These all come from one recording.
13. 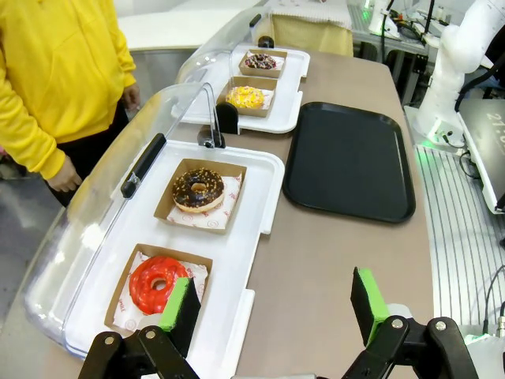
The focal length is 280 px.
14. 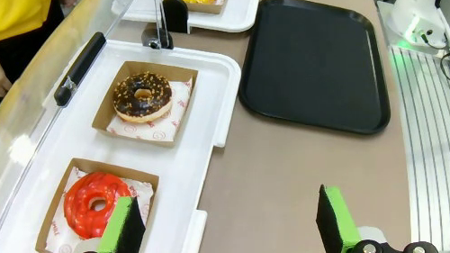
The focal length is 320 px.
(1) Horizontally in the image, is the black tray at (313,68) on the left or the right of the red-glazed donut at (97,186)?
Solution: right
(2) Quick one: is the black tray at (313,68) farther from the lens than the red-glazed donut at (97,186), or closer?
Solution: farther
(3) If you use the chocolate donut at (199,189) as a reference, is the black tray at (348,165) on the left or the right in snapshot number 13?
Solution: right
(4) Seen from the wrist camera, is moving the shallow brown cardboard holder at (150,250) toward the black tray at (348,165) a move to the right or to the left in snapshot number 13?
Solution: right
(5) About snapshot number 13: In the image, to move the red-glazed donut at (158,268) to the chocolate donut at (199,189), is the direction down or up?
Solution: up
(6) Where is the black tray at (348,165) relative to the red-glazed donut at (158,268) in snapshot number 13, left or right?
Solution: right
